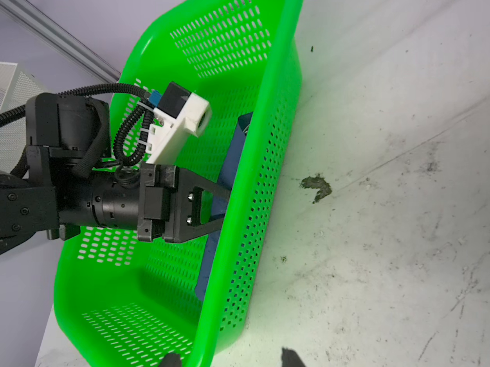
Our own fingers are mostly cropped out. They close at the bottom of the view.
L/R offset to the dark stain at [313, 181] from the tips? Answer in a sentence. For the fingers to line up with the dark stain at [313, 181], the hand should shift 8.8 cm right.
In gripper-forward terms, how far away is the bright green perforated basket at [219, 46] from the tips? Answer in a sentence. The approach depth from the fingertips to the bright green perforated basket at [219, 46] is about 31.7 cm.
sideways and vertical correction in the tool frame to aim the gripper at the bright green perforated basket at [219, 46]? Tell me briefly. It's 0.4 cm left and 11.4 cm up.
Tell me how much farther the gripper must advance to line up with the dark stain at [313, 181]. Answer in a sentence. The gripper's remaining advance to be level with the dark stain at [313, 181] is 18.3 cm.
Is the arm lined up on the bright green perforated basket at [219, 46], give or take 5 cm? no
